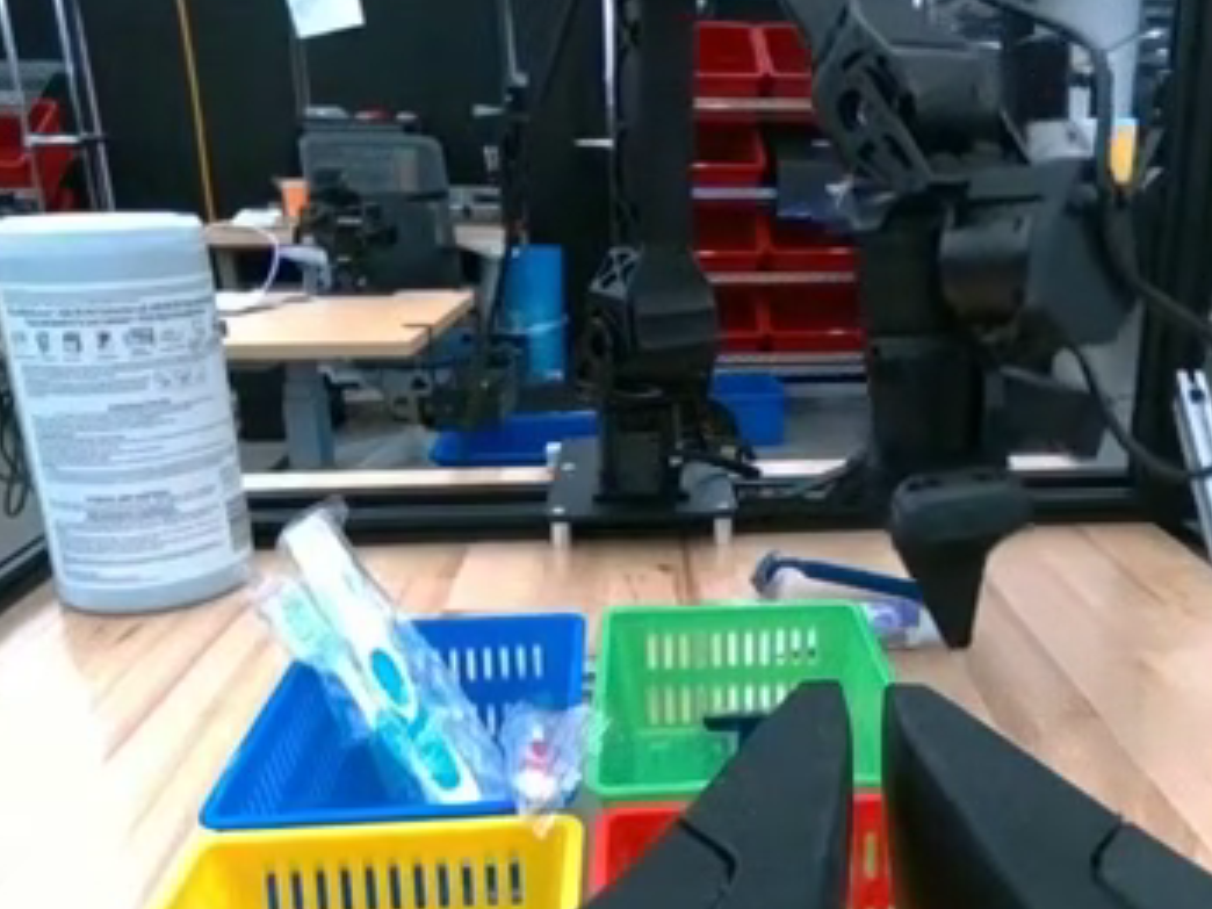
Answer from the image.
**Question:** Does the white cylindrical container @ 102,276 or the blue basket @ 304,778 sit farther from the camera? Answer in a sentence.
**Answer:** Of the two, the white cylindrical container @ 102,276 and the blue basket @ 304,778, the farther is the white cylindrical container.

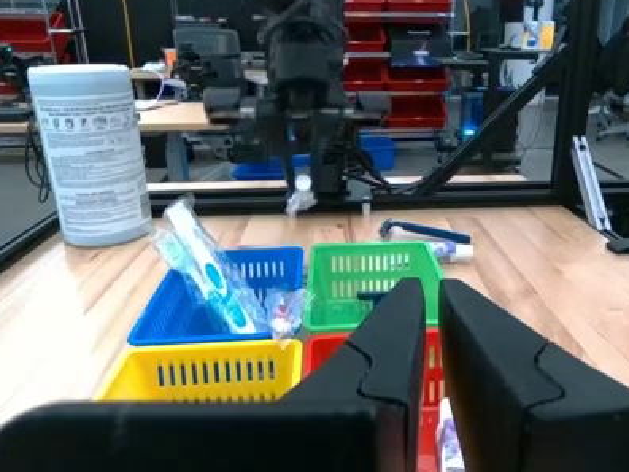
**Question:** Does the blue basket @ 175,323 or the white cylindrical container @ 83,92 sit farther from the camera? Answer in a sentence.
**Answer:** Of the two, the blue basket @ 175,323 and the white cylindrical container @ 83,92, the farther is the white cylindrical container.

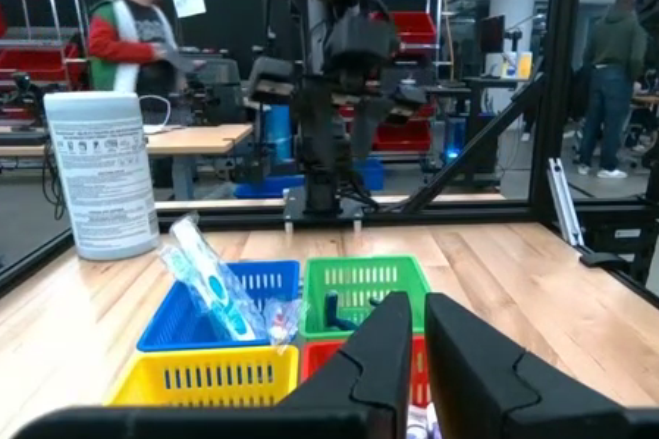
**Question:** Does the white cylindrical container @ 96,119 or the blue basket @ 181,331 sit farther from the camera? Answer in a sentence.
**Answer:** Of the two, the white cylindrical container @ 96,119 and the blue basket @ 181,331, the farther is the white cylindrical container.

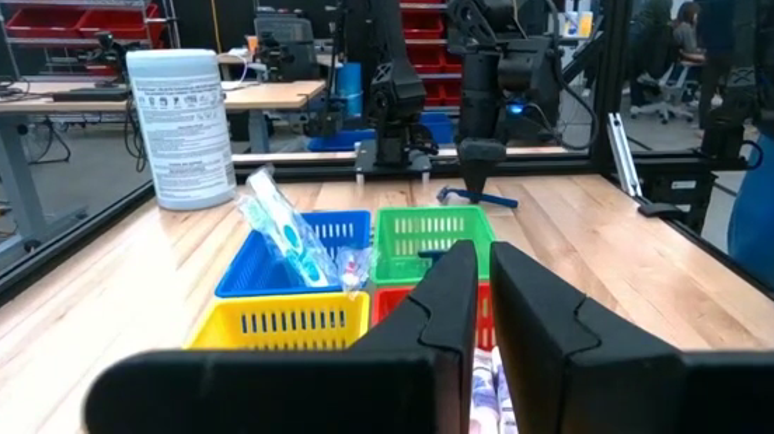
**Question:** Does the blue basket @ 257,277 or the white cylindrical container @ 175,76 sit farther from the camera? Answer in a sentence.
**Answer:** Of the two, the blue basket @ 257,277 and the white cylindrical container @ 175,76, the farther is the white cylindrical container.

